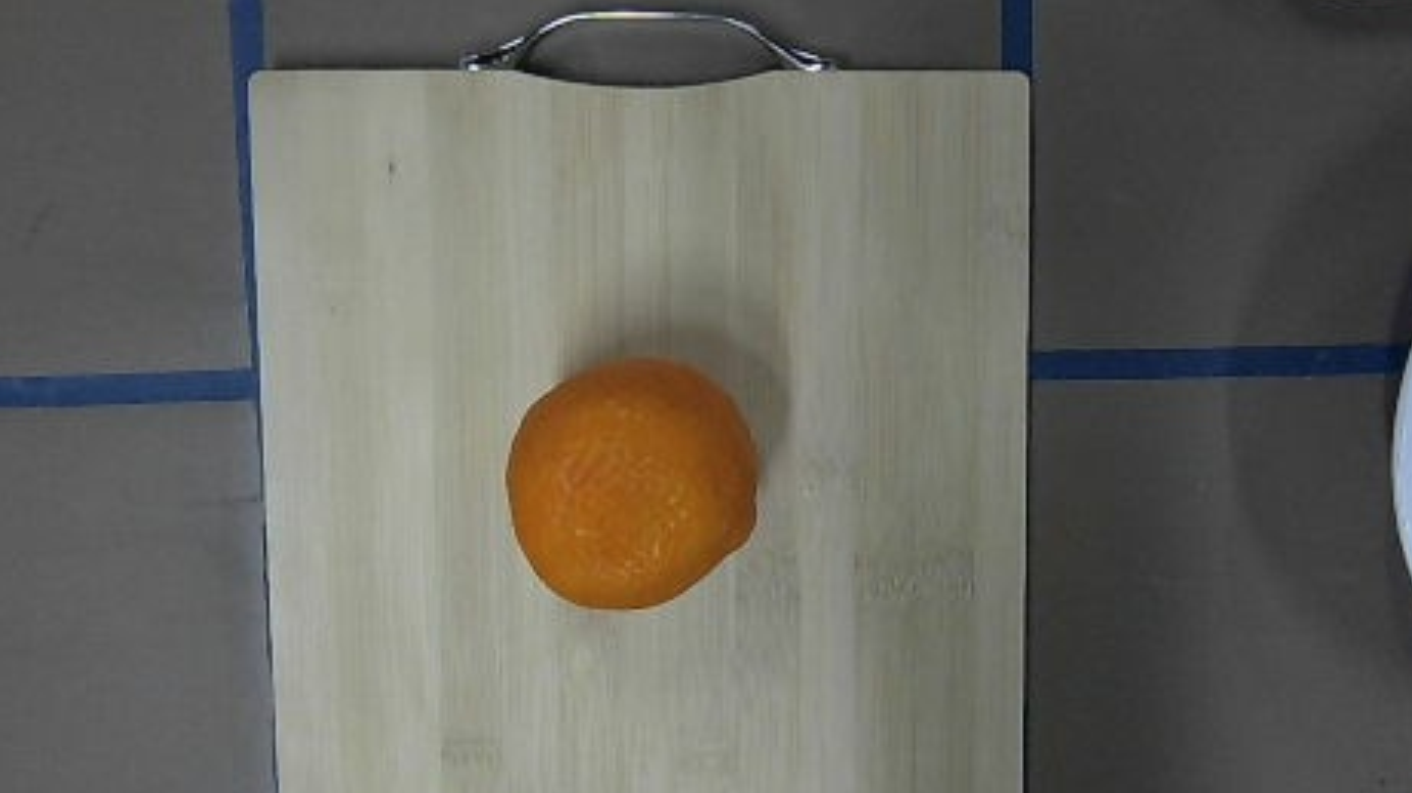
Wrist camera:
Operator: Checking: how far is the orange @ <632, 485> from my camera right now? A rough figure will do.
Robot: 39 cm
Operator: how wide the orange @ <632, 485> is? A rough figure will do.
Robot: 7 cm
